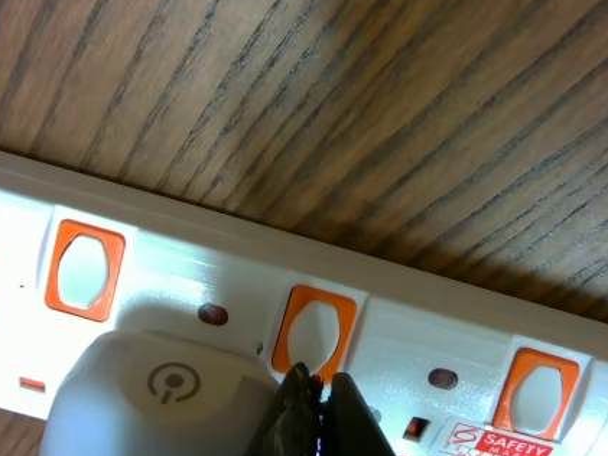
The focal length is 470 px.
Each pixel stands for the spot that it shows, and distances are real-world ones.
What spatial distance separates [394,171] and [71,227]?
0.074 metres

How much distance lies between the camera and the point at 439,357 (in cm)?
10.6

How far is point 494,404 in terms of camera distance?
4.25 inches

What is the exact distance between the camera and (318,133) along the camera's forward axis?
0.108 meters

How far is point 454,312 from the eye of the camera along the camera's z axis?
0.349ft

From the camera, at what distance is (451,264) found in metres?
0.120

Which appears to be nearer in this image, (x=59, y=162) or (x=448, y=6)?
(x=448, y=6)

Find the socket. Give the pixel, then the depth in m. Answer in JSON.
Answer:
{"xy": [188, 254], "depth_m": 0.105}

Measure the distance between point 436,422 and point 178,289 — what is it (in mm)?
69

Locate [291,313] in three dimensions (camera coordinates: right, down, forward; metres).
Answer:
(-0.003, 0.019, 0.106)

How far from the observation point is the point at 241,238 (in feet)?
0.363

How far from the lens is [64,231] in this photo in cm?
10.5

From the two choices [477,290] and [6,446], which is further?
[6,446]

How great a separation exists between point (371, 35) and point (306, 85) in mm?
18

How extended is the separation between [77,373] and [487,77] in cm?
10.2

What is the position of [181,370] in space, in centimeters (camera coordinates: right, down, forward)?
(-2.3, 2.7, 9.1)

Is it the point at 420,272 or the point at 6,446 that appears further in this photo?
the point at 6,446

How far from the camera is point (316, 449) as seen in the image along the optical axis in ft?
0.237
